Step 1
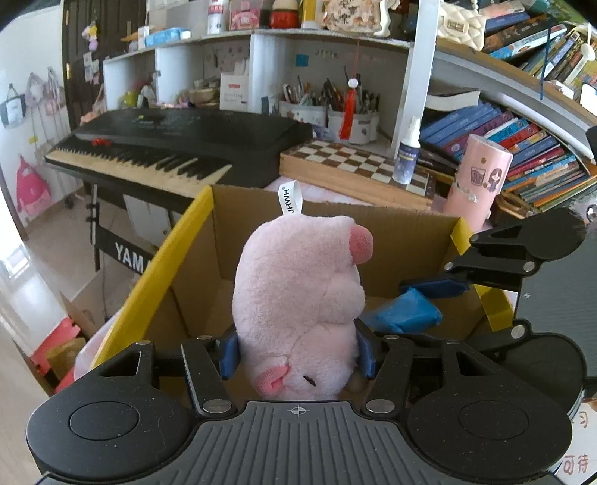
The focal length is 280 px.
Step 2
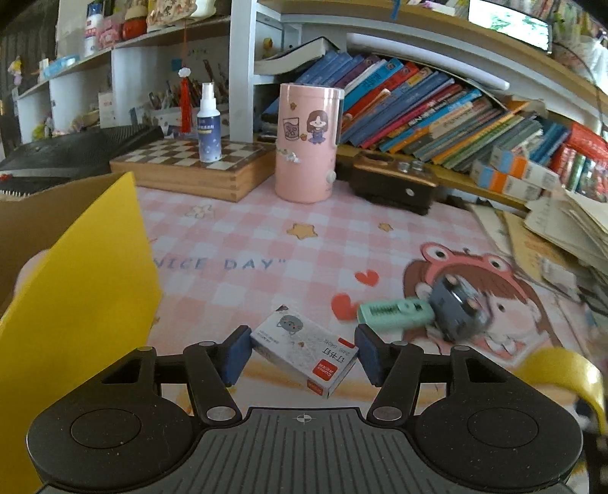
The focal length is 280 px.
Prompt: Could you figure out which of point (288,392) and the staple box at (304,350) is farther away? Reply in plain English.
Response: Of point (288,392) and the staple box at (304,350), the more remote from the camera is point (288,392).

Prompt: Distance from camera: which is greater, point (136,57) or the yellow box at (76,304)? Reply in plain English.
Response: Between point (136,57) and the yellow box at (76,304), the more distant from the lens is point (136,57).

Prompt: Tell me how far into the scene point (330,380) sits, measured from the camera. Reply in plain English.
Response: In camera coordinates, point (330,380) has a depth of 12.2 centimeters.

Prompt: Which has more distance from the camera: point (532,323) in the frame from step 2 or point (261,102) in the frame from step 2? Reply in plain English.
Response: Comparing how far point (261,102) in the frame from step 2 and point (532,323) in the frame from step 2 are from the camera, the farther is point (261,102) in the frame from step 2.

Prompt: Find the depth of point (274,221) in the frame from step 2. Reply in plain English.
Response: Point (274,221) in the frame from step 2 has a depth from the camera of 34.4 centimeters.

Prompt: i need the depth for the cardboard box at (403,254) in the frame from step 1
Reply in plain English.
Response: Measured from the camera, the cardboard box at (403,254) in the frame from step 1 is 25.3 centimeters away.

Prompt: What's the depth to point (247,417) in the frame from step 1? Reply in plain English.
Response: The depth at point (247,417) in the frame from step 1 is 5.6 centimeters.

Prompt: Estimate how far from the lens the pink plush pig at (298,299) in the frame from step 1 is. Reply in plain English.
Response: The distance between the lens and the pink plush pig at (298,299) in the frame from step 1 is 11.6 centimeters.

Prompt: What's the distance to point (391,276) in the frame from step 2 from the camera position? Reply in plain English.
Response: In camera coordinates, point (391,276) in the frame from step 2 has a depth of 27.9 centimeters.

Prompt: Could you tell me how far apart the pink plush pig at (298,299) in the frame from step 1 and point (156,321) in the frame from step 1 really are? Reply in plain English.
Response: A string stretched from the pink plush pig at (298,299) in the frame from step 1 to point (156,321) in the frame from step 1 would measure 9.8 centimeters.

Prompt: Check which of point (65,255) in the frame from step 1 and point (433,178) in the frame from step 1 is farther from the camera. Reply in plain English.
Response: Measured from the camera, the farther of point (65,255) in the frame from step 1 and point (433,178) in the frame from step 1 is point (65,255) in the frame from step 1.

